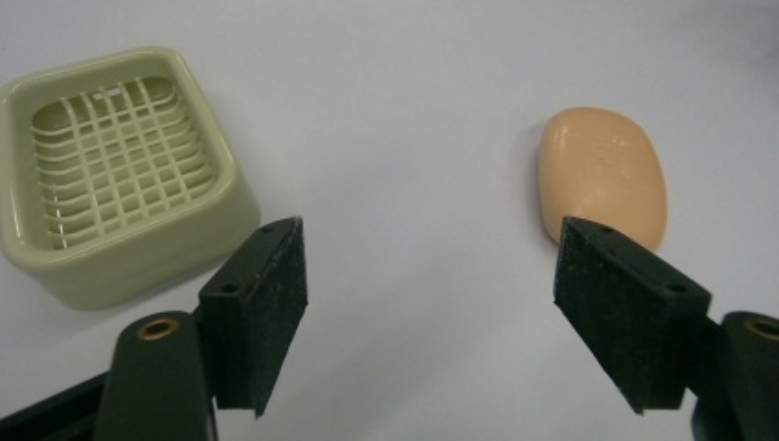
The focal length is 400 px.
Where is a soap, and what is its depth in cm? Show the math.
Position in the image: (605, 173)
Edges: (539, 178), (664, 178)
Size in pixels = 664 − 539 = 125 px
Actual size ≈ 5.6 cm
Depth = focal length × actual size ÷ size in pixels = 400 × 5.6 ÷ 125 = 17.9 cm
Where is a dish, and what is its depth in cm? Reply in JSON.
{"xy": [114, 169], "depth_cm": 17.9}
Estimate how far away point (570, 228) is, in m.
0.093
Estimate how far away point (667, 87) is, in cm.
25.7
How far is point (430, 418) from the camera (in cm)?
14.0
